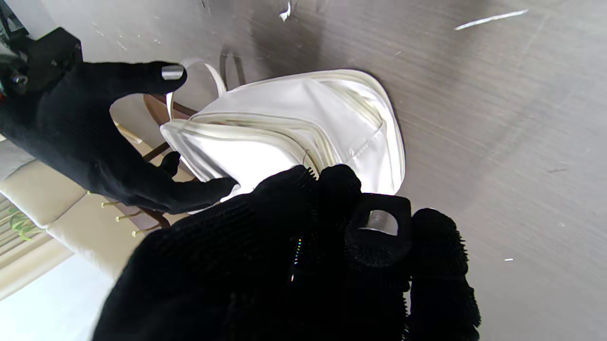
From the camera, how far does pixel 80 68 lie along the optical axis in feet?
0.567

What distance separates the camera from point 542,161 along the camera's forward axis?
176mm

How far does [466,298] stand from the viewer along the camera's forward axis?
0.094 m

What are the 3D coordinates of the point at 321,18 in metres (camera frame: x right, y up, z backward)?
(0.020, 0.128, -0.203)

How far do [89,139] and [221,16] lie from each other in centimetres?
17.5

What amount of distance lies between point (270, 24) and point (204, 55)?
13.4 cm

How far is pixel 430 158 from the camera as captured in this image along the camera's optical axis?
229 millimetres

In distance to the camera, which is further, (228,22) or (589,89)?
(228,22)

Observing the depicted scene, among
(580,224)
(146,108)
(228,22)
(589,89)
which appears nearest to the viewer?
(589,89)

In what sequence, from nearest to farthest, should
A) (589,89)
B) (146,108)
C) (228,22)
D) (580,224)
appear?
1. (589,89)
2. (580,224)
3. (228,22)
4. (146,108)

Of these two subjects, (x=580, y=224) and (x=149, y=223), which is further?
(x=149, y=223)

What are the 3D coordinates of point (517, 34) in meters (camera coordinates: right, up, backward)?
(0.122, 0.081, -0.141)

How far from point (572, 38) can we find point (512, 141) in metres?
0.068

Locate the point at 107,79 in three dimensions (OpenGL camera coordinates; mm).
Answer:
(-127, 68, -173)

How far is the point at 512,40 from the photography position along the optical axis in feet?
0.471

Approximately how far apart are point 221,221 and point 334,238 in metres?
0.054

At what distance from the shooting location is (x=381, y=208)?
0.107 metres

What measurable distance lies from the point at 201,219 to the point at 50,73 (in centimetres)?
24.7

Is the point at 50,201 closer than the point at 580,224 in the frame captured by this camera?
No

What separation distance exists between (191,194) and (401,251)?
186mm

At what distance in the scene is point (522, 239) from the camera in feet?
0.746

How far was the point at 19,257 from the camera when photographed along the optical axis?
0.539 meters

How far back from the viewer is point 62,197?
25.30 inches
